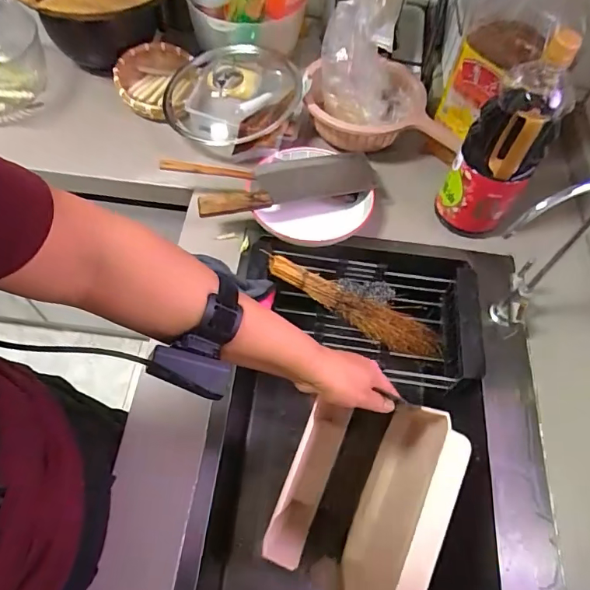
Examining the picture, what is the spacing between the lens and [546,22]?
0.714 meters

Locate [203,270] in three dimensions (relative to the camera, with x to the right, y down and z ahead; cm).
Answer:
(-8.0, -2.0, 38.2)

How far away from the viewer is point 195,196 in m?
0.761

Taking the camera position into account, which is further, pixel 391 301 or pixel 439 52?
pixel 439 52

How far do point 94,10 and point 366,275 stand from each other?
2.060ft

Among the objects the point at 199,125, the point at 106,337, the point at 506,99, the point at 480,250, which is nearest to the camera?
the point at 506,99

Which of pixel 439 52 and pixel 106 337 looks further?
pixel 106 337

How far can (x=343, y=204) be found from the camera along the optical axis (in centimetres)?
75.7

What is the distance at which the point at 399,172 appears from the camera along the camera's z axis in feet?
2.758

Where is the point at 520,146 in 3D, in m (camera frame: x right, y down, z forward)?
(0.300, -0.196, 0.623)

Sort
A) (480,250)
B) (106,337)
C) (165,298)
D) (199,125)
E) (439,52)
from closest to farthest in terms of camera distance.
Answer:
(165,298), (480,250), (199,125), (439,52), (106,337)

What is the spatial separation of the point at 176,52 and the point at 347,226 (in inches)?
19.28

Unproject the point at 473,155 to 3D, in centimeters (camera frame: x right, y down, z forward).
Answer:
(26.2, -20.4, 68.3)

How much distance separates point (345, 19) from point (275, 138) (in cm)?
20.9

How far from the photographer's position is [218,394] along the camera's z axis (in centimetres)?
37.8

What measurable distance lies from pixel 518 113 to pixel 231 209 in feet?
1.331

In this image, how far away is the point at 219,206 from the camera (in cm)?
67.1

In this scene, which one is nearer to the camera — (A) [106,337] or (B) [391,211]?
(B) [391,211]

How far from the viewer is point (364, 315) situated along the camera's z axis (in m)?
0.704

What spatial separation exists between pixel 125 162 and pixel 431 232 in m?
0.760

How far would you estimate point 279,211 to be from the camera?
2.473 feet

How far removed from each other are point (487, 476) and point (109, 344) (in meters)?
1.266

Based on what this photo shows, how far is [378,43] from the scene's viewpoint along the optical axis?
33.32 inches
